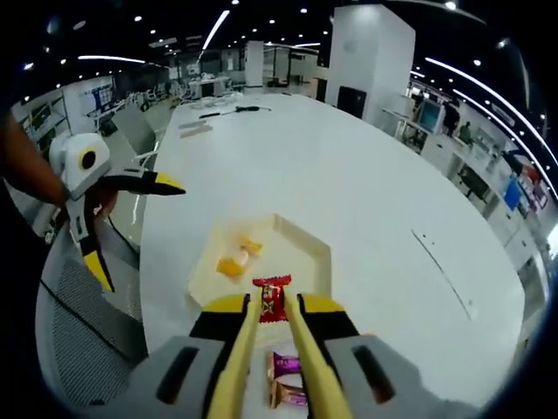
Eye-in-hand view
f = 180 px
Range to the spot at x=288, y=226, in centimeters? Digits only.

31.3

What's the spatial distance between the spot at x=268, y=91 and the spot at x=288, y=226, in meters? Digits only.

5.769

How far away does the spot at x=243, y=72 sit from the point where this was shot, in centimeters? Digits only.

465.5

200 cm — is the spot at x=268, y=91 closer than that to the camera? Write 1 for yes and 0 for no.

0

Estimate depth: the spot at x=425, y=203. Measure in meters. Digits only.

0.433

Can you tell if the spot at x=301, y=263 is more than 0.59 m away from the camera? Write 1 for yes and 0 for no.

0

